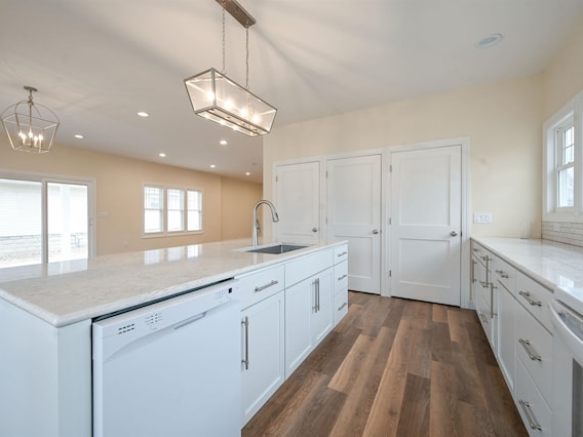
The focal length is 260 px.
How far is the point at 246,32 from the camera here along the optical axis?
6.88 ft

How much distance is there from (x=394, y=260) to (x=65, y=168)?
256 inches

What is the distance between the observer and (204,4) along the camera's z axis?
181 cm

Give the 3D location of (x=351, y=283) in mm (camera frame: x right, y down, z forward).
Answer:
(854, 946, 3882)

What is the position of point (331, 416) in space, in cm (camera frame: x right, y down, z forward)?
(21, 111, 149)

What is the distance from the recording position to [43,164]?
4964 millimetres

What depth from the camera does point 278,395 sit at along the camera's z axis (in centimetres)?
164

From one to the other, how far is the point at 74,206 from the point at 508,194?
24.5ft

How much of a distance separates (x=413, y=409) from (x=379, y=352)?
63 cm

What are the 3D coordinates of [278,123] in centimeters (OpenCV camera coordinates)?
(-23, -156, 435)

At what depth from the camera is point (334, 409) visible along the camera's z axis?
5.06ft

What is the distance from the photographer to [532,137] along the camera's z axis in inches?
117

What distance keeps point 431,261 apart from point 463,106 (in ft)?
6.18

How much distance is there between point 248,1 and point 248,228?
9073 millimetres

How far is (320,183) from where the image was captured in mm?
4088

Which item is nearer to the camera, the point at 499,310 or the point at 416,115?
the point at 499,310

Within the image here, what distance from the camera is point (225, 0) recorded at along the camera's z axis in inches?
68.5

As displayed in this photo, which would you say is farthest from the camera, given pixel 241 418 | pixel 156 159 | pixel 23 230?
pixel 156 159

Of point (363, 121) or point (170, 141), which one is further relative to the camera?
point (170, 141)

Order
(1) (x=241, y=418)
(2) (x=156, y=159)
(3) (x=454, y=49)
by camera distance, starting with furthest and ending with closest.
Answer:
(2) (x=156, y=159), (3) (x=454, y=49), (1) (x=241, y=418)

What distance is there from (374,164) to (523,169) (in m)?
1.57

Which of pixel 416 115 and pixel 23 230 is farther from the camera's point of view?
pixel 23 230

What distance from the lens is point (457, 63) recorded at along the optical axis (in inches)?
105
